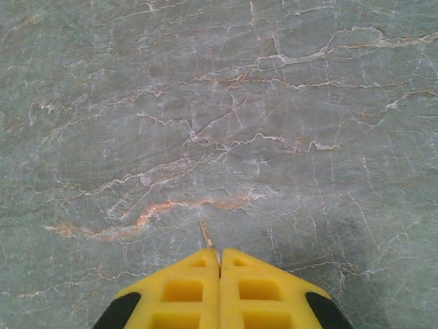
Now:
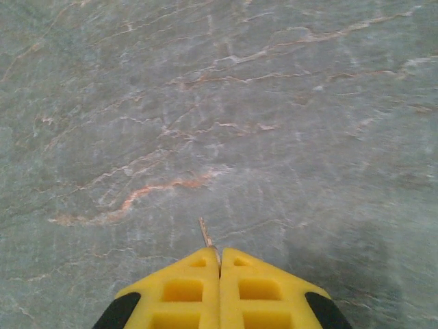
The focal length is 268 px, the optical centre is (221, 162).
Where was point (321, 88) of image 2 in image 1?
[396, 106]
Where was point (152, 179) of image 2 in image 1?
[176, 193]
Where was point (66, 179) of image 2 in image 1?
[67, 181]
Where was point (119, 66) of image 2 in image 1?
[136, 52]
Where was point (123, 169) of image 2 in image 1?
[139, 177]
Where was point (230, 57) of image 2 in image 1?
[278, 56]
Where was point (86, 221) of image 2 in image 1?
[91, 234]
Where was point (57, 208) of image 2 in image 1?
[56, 214]
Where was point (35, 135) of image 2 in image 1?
[31, 123]
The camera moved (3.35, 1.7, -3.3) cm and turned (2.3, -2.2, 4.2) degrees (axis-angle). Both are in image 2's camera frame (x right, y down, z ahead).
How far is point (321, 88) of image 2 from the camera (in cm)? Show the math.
In image 1: (396, 106)
Lens distortion: small
Corrected for the turn = (396, 106) rotated by (-2.3, 2.2, -4.2) degrees = (405, 103)
Disparity in x = 405 - 321 = 84 px
Pixels from centre = 405 - 221 = 184 px
Depth = (focal length * move right - pixels from centre * move ahead) / disparity = (268 * 3.35 - 184 * (-3.3)) / 84 = (897.8 - (-607.2)) / 84 = 1505 / 84 = 17.9 cm
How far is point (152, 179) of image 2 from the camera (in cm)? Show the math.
In image 1: (176, 193)
Lens distortion: small
Corrected for the turn = (176, 193) rotated by (-2.3, 2.2, -4.2) degrees = (189, 207)
Disparity in x = 189 - 152 = 37 px
Pixels from centre = 189 - 221 = -32 px
Depth = (focal length * move right - pixels from centre * move ahead) / disparity = (268 * 3.35 - (-32) * (-3.3)) / 37 = (897.8 - 105.6) / 37 = 792.2 / 37 = 21.4 cm
